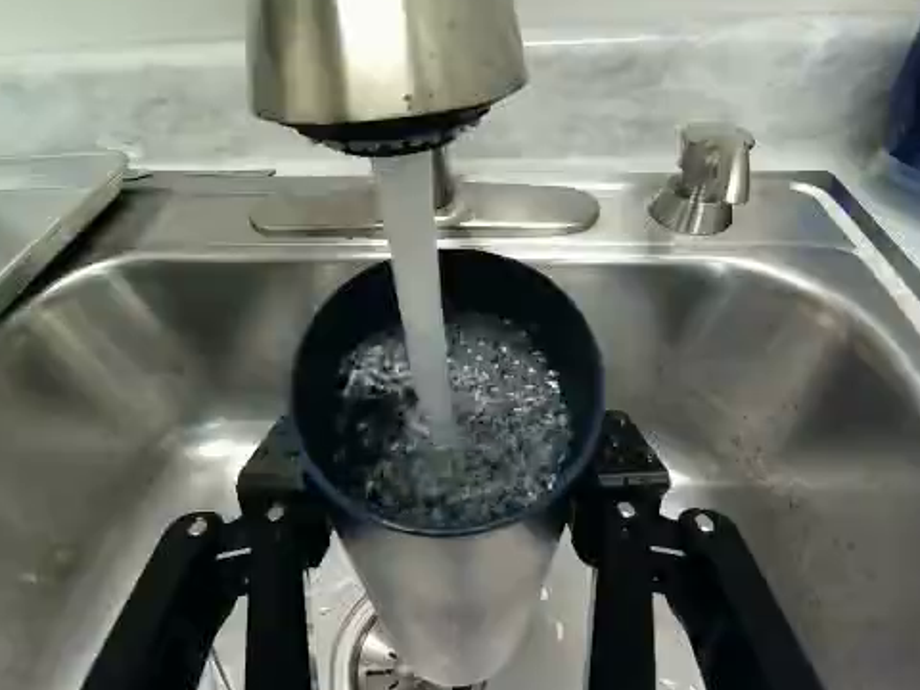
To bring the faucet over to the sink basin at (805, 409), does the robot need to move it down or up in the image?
Down.
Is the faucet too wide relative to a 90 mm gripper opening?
No.
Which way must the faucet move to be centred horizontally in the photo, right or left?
Left.
